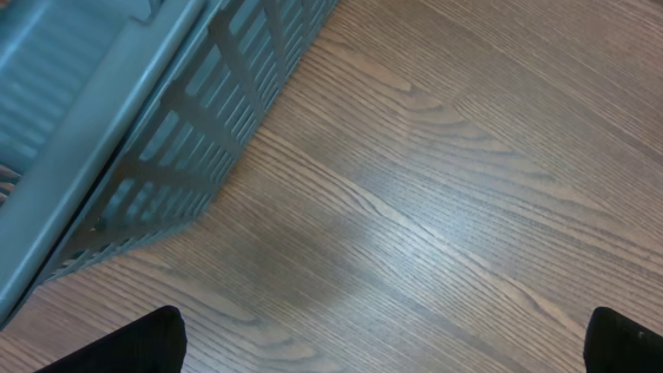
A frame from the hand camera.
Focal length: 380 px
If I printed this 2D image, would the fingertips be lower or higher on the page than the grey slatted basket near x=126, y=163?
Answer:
The fingertips are lower in the 2D image.
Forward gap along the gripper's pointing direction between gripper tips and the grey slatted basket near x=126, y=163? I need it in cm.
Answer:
Around 7.3 centimeters forward.
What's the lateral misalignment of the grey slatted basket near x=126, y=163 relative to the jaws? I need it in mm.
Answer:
About 102 millimeters to the left, I think.
